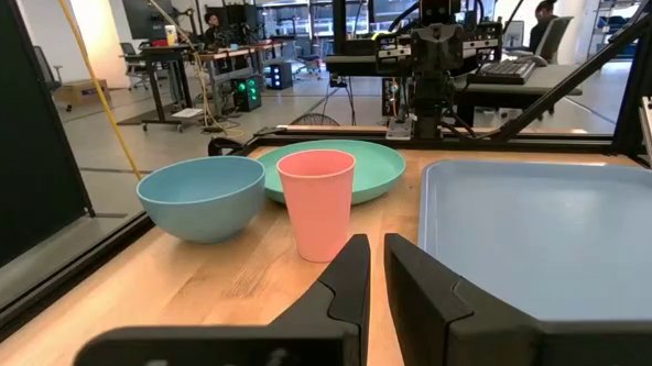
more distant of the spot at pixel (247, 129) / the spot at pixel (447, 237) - The spot at pixel (247, 129).
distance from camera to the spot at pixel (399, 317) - 0.086 metres.
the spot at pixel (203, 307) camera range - 0.337 metres.
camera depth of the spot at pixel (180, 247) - 0.433 metres.
